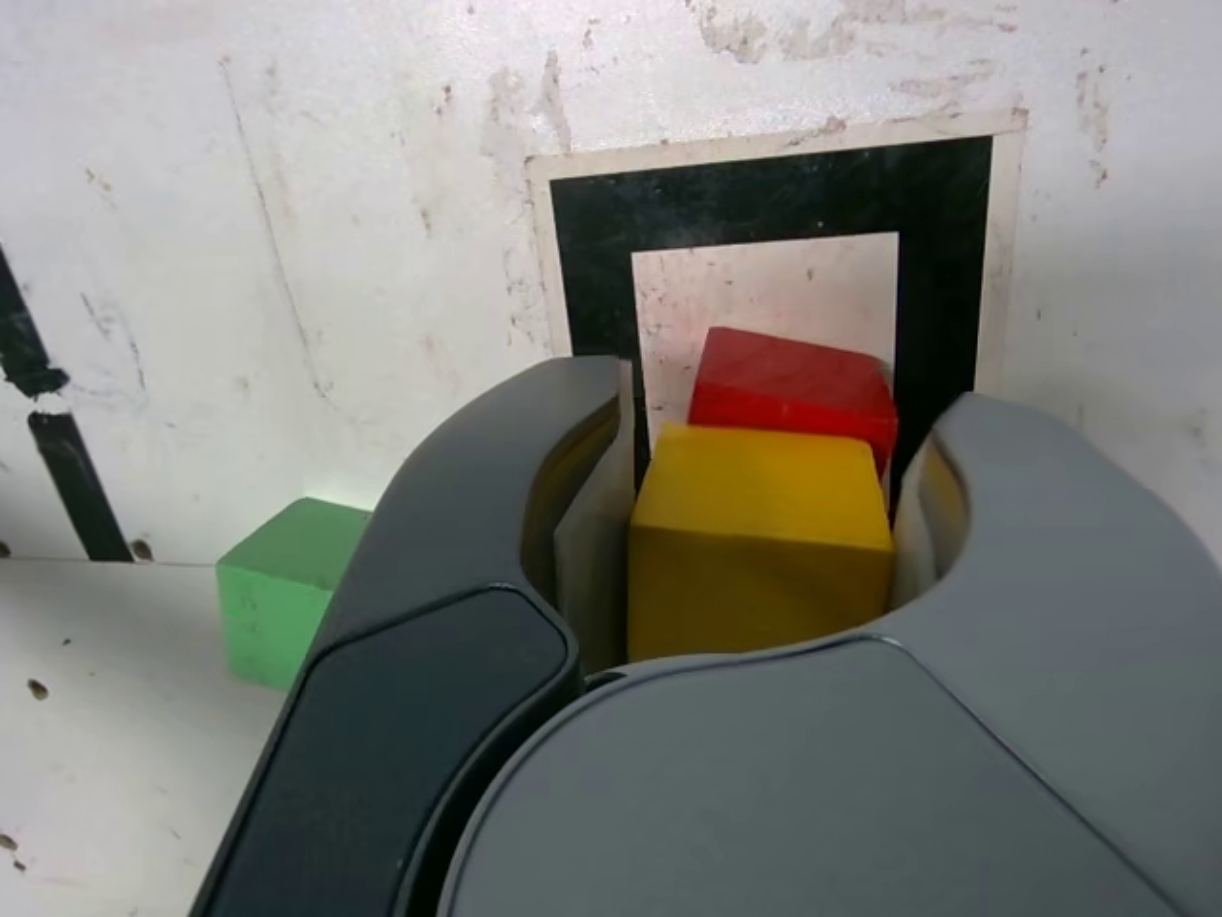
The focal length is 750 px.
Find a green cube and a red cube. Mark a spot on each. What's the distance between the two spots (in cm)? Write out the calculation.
Green cube: pixel (281, 583), depth ≈ 19.6 cm
Red cube: pixel (795, 386), depth ≈ 15.0 cm
Offset in the image plane ≈ 13.2 cm
Depth offset = 19.6 − 15.0 = 4.6 cm
Distance = √(offset in the image plane² + depth offset²) = √(13.2² + 4.6²) = 14.0 cm
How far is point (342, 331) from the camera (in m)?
0.21
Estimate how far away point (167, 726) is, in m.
0.30
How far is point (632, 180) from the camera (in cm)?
17.3
